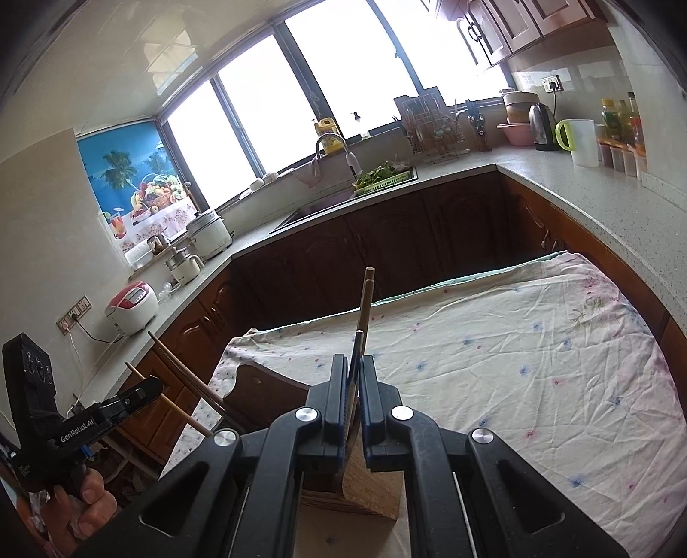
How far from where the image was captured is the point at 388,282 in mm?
1320

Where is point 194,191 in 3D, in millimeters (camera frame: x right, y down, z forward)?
(-1391, -930, 1954)

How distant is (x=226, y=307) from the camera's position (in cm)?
130.6

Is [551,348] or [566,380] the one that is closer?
[566,380]

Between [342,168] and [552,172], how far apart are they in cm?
121.5

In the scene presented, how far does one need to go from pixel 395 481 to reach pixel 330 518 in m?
0.090

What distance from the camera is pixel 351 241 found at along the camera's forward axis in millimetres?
1217

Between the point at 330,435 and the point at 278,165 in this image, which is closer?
the point at 330,435

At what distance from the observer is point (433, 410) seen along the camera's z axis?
0.279m

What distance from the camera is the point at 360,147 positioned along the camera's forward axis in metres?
1.419

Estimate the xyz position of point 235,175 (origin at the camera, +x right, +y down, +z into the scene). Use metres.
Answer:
(-0.942, -0.984, 1.888)

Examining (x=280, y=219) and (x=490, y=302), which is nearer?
(x=490, y=302)

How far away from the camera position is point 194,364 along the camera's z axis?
1047mm

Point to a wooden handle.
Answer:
(366, 301)

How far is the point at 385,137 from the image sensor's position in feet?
4.437

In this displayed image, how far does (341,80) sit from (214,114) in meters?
1.077

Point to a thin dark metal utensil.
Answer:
[357,356]

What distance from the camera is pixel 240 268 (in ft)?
4.714

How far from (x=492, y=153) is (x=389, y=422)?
138.6 centimetres
